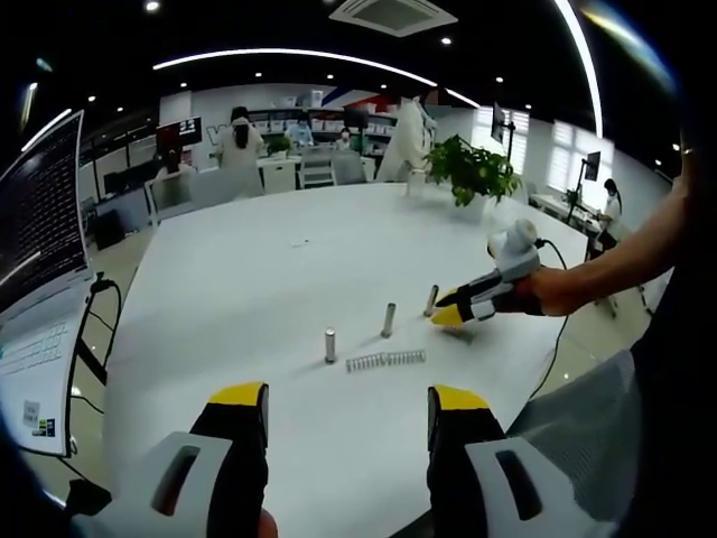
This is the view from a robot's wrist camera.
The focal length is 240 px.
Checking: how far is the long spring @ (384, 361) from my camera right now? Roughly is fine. I'd estimate 30 cm.
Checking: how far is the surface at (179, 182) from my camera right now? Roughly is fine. I'd estimate 153 cm.
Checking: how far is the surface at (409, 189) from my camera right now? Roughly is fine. I'd estimate 104 cm.
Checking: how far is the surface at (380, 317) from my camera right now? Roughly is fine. I'd estimate 38 cm.
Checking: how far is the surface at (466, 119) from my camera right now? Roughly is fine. I'd estimate 466 cm.
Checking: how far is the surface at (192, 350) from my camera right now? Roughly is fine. I'd estimate 29 cm.
